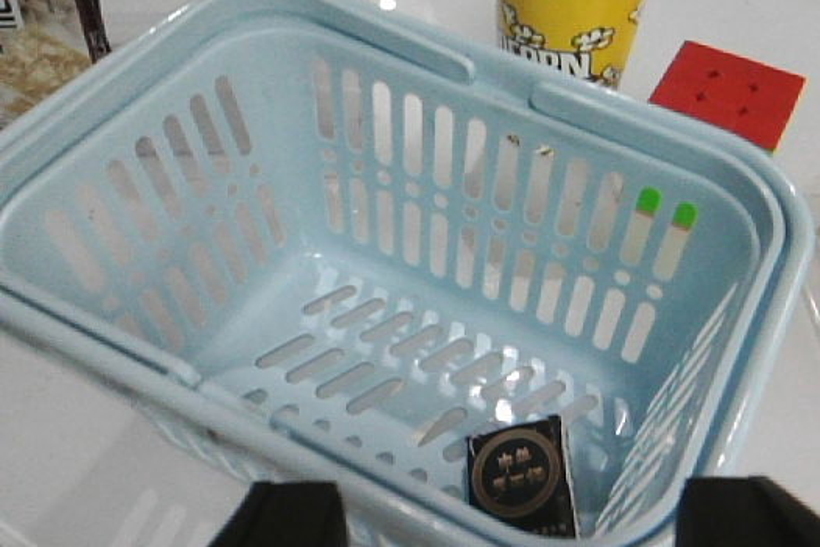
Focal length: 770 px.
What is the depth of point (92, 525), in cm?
41.3
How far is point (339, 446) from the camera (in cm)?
24.7
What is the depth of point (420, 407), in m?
0.458
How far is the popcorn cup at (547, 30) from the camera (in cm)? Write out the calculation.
Physical span ~ 9.1 cm
Opposite edges: (499, 30), (635, 30)
Span in the image = 635 - 499 = 136 px
Depth = focal length * physical span / span in the image = 770 * 9.1 / 136 = 51.5 cm
